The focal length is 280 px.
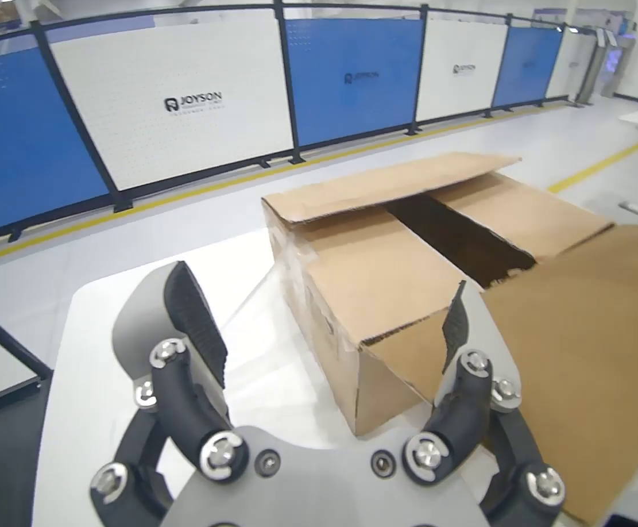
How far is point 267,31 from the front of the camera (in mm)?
1969

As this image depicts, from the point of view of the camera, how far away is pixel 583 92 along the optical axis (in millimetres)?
4242

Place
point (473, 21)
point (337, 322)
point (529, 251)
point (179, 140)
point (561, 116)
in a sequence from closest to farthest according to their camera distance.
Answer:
point (337, 322), point (529, 251), point (179, 140), point (473, 21), point (561, 116)

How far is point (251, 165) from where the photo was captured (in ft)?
8.015

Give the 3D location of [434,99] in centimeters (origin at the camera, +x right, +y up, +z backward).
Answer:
(129.5, 185.5, -303.4)

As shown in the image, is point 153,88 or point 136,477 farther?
point 153,88

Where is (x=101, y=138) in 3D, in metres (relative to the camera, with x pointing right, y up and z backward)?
(-1.458, 0.841, -1.818)

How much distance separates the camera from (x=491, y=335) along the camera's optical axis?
93 millimetres

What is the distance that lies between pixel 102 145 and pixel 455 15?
3374 mm

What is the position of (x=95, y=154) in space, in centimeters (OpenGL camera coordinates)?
(-152.2, 74.2, -184.0)

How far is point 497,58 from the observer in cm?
312.7

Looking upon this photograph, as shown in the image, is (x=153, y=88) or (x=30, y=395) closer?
(x=30, y=395)

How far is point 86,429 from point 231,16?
2.429 metres

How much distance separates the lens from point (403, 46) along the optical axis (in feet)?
8.312

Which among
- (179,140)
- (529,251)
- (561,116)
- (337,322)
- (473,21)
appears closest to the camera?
(337,322)

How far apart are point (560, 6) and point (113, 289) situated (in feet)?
26.466

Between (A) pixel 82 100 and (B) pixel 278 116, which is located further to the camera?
(B) pixel 278 116

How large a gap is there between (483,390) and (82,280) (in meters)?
1.947

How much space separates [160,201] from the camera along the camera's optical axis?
2154mm

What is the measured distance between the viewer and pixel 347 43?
7.479ft

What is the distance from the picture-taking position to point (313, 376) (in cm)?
32.4

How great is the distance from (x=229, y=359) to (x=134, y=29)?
224.3cm

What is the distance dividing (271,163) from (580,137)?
3.507 m
